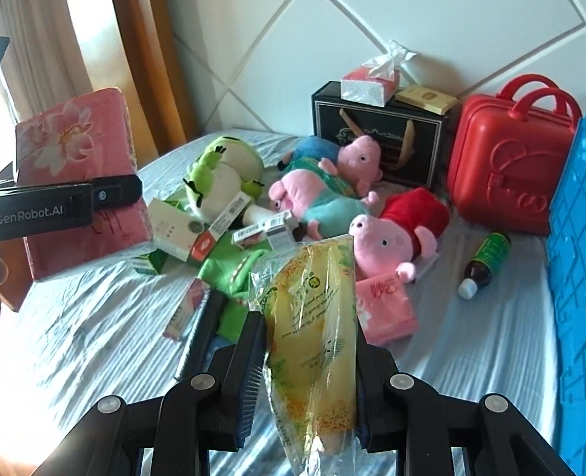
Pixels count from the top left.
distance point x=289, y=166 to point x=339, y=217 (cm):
18
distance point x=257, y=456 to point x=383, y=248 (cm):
33
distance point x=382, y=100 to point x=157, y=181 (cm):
59
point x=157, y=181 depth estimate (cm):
78
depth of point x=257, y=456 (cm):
32
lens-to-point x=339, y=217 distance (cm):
49
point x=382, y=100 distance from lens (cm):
52
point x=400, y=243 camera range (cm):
44
